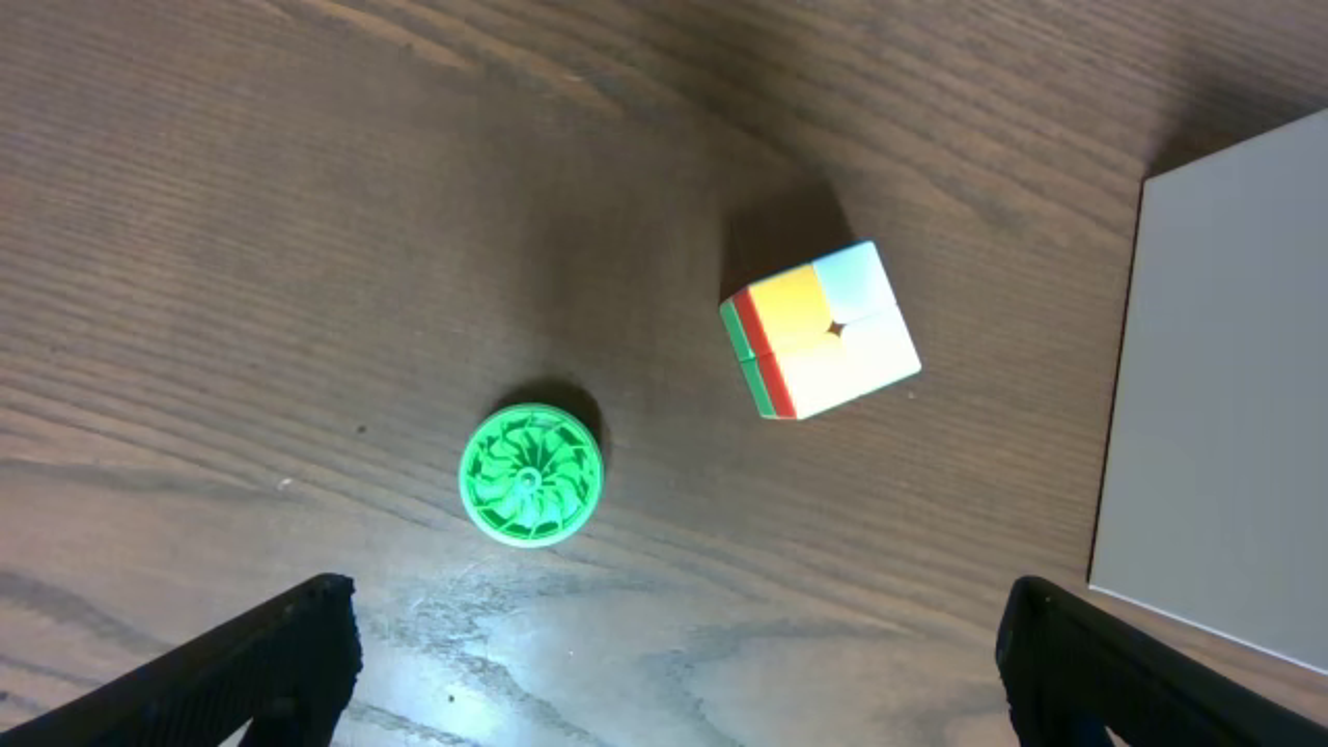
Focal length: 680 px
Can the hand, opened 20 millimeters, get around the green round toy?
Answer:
No
